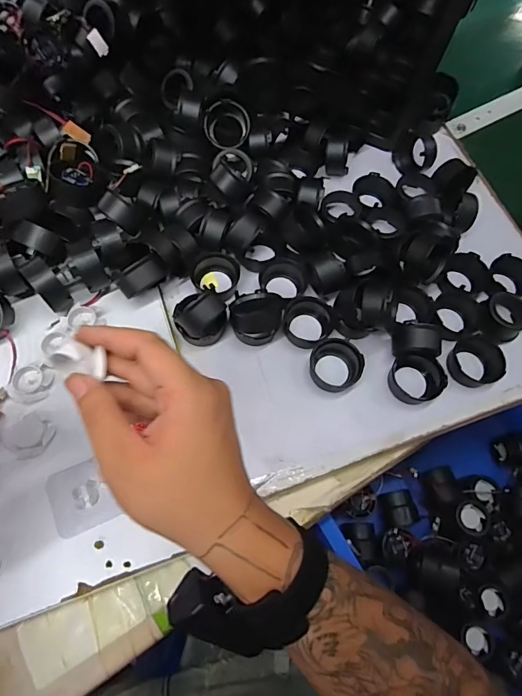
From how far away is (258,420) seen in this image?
16.63 inches

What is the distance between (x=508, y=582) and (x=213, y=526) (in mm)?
559

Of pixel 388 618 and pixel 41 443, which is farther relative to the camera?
pixel 41 443

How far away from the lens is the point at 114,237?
42.6 cm

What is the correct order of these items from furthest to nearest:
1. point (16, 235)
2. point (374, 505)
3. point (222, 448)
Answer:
point (374, 505), point (16, 235), point (222, 448)

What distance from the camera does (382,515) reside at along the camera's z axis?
0.631 meters

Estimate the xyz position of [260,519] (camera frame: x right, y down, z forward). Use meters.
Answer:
(0.000, 0.104, 0.254)

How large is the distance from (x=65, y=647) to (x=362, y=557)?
38.4 centimetres

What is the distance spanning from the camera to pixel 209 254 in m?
0.461

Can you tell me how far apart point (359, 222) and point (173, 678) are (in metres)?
0.560

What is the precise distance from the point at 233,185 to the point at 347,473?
0.333 meters

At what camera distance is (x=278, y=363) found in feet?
1.459

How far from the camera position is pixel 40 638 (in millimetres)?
349

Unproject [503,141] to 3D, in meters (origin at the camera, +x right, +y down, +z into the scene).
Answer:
(0.367, -0.314, 0.636)

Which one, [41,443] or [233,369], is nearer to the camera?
[41,443]

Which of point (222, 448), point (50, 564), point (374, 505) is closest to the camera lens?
point (222, 448)

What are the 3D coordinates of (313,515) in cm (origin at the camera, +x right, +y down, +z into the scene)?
(5.1, 16.3, 40.9)

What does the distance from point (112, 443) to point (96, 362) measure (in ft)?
0.170

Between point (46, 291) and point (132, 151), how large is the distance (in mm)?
201

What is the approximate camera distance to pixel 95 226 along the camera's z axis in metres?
0.427

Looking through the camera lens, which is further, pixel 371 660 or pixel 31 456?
pixel 31 456

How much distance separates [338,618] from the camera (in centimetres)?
25.0

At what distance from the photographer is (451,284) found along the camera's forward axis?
472 millimetres
